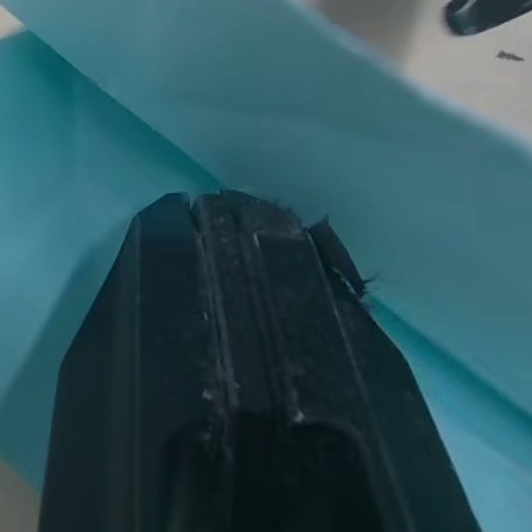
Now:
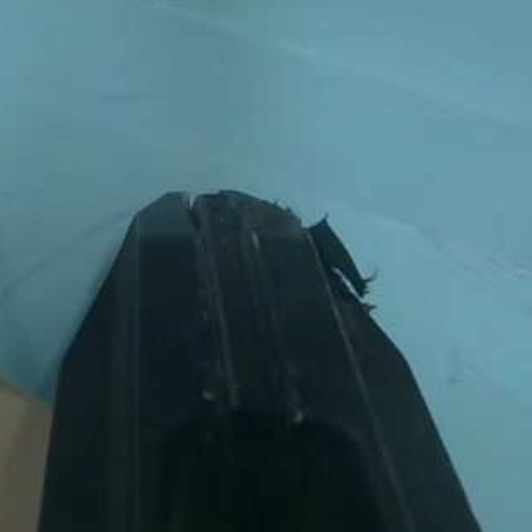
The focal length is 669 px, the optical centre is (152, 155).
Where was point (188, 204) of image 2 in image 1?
on the gripper
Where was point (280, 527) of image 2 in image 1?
on the gripper
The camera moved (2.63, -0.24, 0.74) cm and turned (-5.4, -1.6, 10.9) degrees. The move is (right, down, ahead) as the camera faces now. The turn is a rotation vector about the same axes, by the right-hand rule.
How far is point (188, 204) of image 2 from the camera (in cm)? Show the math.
Match in image 1: it moves with the camera, so can't triangulate
Depth by eye ≈ 8.1 cm
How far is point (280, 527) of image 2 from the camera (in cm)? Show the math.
Match in image 1: it moves with the camera, so can't triangulate
Depth by eye ≈ 5.4 cm
